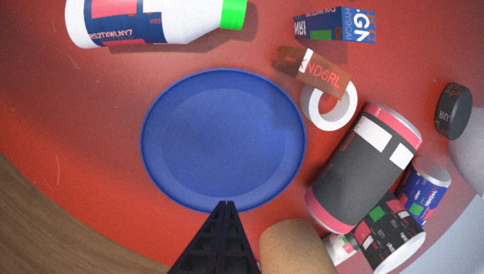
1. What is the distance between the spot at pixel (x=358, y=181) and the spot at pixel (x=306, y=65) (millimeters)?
109 mm.
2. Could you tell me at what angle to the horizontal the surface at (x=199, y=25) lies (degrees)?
56°.
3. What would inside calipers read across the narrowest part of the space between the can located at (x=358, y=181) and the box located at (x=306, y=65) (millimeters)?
56 mm.
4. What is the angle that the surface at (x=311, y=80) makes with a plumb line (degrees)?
90°.
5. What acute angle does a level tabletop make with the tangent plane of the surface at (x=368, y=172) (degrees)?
44°.
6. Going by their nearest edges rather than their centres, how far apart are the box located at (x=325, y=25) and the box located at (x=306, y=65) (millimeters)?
10 mm.
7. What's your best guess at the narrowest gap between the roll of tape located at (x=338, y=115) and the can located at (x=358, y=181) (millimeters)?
11 mm.
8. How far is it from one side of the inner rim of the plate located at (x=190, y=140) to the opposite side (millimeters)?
144 mm.
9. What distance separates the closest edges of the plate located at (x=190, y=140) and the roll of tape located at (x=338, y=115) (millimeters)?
5 mm.
